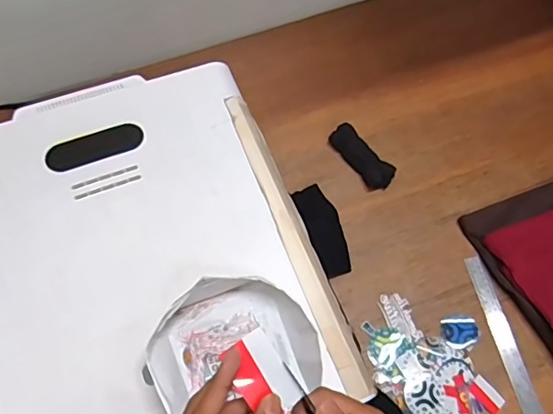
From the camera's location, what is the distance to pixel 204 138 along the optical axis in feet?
2.326

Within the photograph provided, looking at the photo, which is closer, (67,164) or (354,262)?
(67,164)

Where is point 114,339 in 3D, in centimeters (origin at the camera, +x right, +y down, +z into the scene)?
(-17.8, 14.8, 59.4)

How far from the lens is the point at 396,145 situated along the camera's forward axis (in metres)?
0.899

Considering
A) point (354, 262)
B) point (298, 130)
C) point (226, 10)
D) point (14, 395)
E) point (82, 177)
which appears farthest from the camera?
point (226, 10)

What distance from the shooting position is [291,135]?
2.988 ft

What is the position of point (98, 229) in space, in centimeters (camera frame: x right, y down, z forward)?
(-21.3, 2.8, 65.3)

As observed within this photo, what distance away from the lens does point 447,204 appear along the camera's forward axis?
85.4cm

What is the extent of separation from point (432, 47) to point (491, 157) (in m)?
0.251

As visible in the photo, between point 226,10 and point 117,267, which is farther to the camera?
point 226,10

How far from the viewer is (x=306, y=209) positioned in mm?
846

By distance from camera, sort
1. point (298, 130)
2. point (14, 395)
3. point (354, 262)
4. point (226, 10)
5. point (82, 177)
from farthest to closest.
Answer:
point (226, 10) > point (298, 130) > point (354, 262) > point (82, 177) > point (14, 395)

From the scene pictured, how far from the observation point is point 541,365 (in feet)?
2.399

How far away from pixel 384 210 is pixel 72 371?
50.4 centimetres

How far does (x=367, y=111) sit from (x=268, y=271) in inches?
16.82

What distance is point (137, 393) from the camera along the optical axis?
56.8 cm

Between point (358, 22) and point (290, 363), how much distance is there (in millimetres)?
684

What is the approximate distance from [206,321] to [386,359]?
29.2 centimetres

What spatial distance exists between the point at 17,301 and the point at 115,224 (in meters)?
0.134

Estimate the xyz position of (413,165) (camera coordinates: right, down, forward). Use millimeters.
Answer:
(236, -72, 879)

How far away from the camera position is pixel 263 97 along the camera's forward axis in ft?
3.072

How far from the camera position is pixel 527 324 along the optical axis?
0.758 m

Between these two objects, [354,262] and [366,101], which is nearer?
[354,262]
